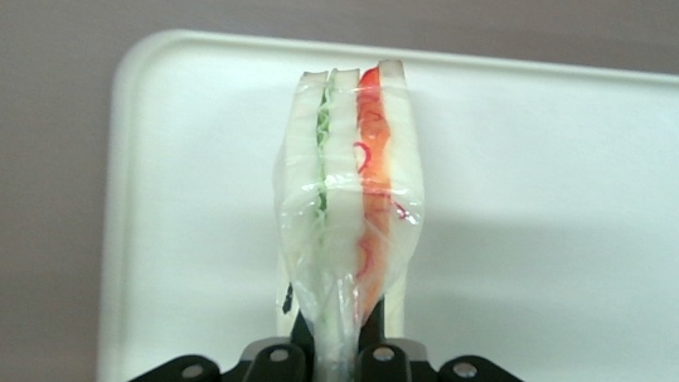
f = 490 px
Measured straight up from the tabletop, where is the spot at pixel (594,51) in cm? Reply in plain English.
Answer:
Its height is 0.0 cm.
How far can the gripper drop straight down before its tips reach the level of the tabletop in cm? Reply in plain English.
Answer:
I'd estimate 10.7 cm.
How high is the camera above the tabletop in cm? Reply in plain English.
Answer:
It's 26.9 cm up.
